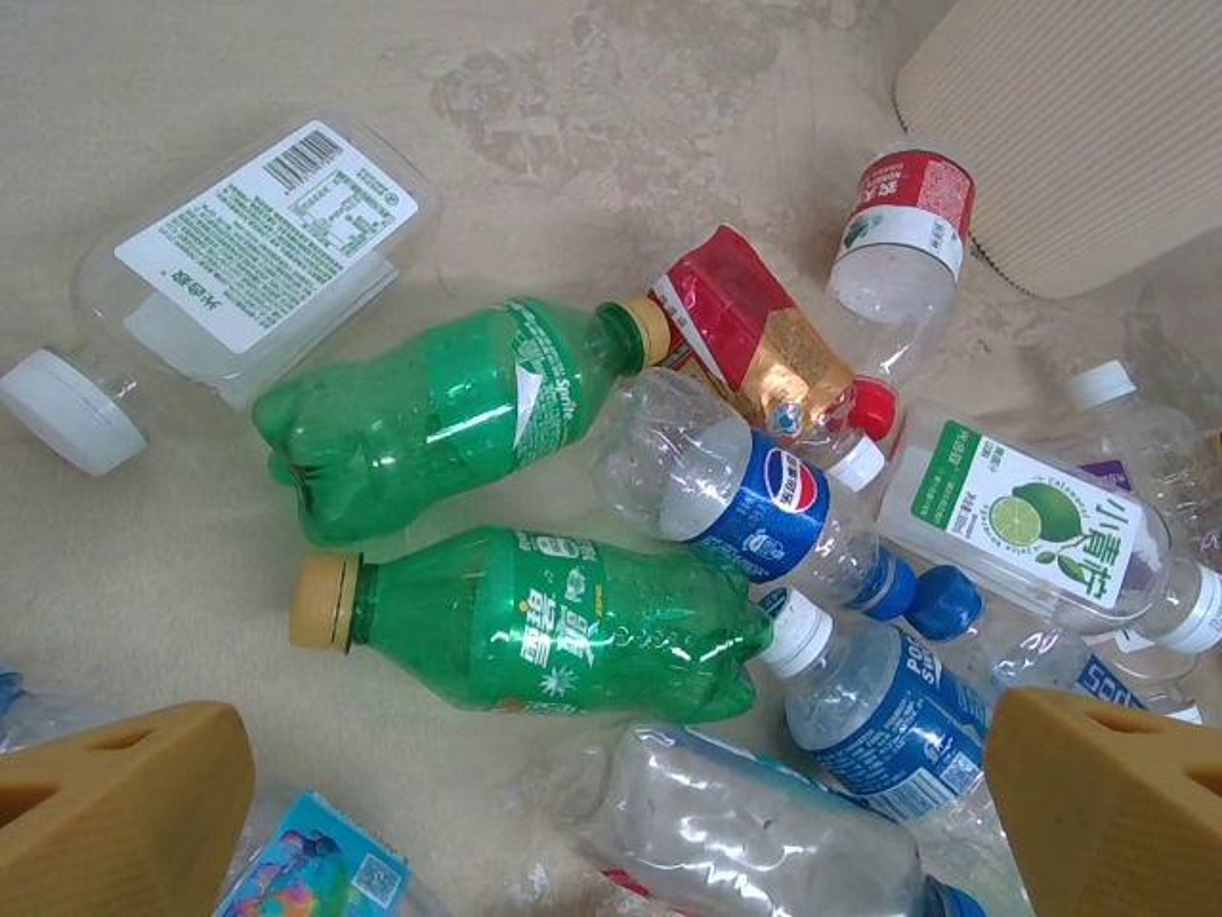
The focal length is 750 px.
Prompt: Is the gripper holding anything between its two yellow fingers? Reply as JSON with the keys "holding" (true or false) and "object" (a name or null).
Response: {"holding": false, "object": null}

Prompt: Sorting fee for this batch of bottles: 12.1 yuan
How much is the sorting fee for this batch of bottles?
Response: 12.1 yuan

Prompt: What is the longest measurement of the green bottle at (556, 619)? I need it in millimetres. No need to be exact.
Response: 158

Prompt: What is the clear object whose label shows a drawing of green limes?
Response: It is a clear plastic drink bottle with a white cap.

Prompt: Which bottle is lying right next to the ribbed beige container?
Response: The clear bottle with the red and white label

